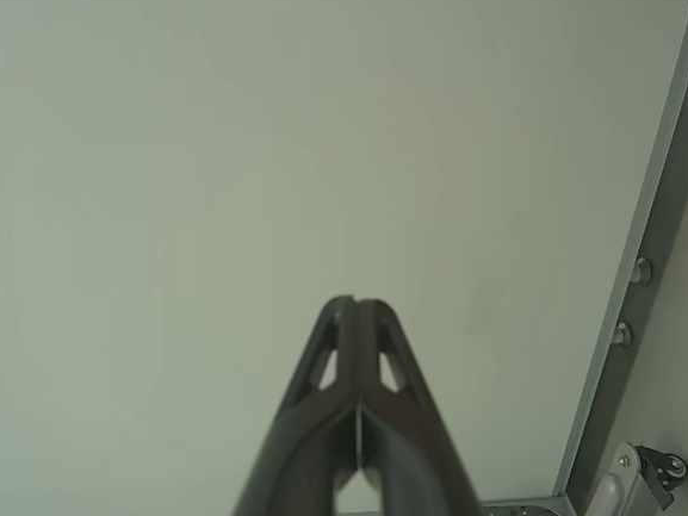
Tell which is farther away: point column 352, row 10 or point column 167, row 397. I'd go with point column 167, row 397.
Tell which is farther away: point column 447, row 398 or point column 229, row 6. I'd go with point column 447, row 398.
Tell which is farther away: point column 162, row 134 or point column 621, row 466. I'd go with point column 621, row 466.
